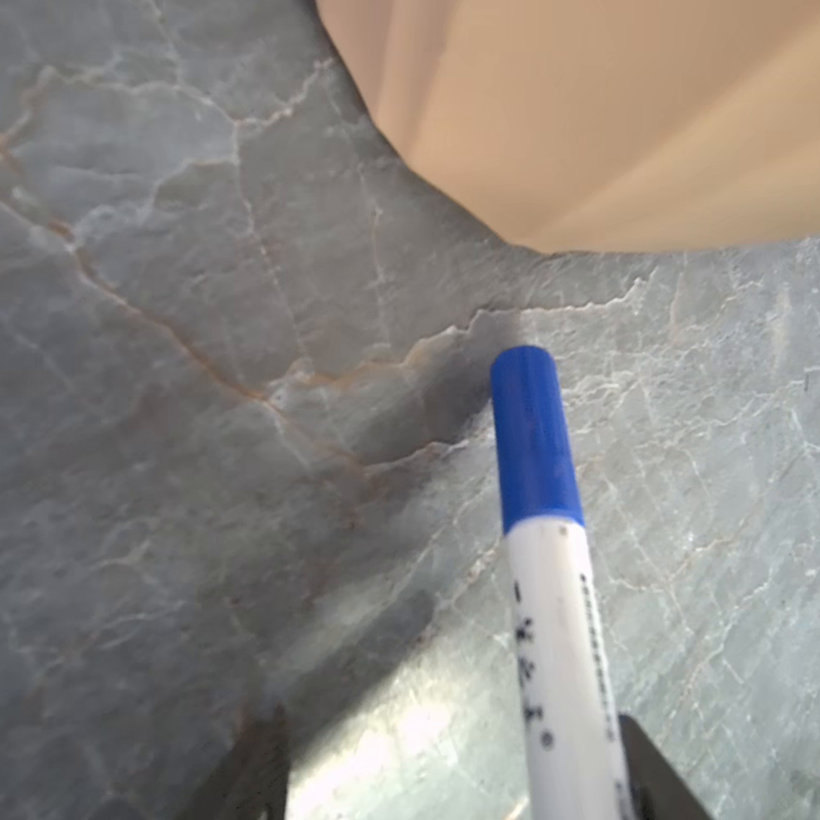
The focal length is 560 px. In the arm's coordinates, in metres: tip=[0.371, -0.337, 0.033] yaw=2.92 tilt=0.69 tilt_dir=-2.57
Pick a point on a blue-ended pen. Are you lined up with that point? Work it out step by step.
Blue-ended pen: at (583, 811)
Going straight down, the gripper lands at: (381, 716)
Error right in the image ≈ 0.004 m
Error up in the image ≈ 0.007 m (measured in the arm's xy plane; from this camera angle, the point appears below the landing spot)
Image right, in the arm's axes = (cos(yaw), sin(yaw)) = (cos(2.92), sin(2.92)) = (-0.976, 0.220)
Image up, in the arm's axes = (-sin(yaw), cos(yaw)) = (-0.220, -0.976)
Move = error right × image right + error up × image up = 0.004 × (-0.976, 0.220) + 0.007 × (-0.220, -0.976) = (-0.005, -0.006) m
Target = tip + move = (0.371, -0.337) + (-0.005, -0.006) = (0.366, -0.343) m
Distance to move = √((-0.005)² + (-0.006)²) = 0.008 m
Lined up (within 0.02 m)? 0.008 < 0.02, so yes
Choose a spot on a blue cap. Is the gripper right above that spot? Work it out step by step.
Blue cap: at (539, 490)
Going straight down, the gripper lands at: (381, 716)
Error right in the image ≈ 0.014 m
Error up in the image ≈ 0.042 m
Image right, in the arm's axes = (cos(yaw), sin(yaw)) = (cos(2.92), sin(2.92)) = (-0.976, 0.220)
Image up, in the arm's axes = (-sin(yaw), cos(yaw)) = (-0.220, -0.976)
Move = error right × image right + error up × image up = 0.014 × (-0.976, 0.220) + 0.042 × (-0.220, -0.976) = (-0.023, -0.038) m
Target = tip + move = (0.371, -0.337) + (-0.023, -0.038) = (0.348, -0.375) m
Distance to move = √((-0.023)² + (-0.038)²) = 0.044 m
Lined up (within 0.02 m)? 0.044 ≥ 0.02, so no
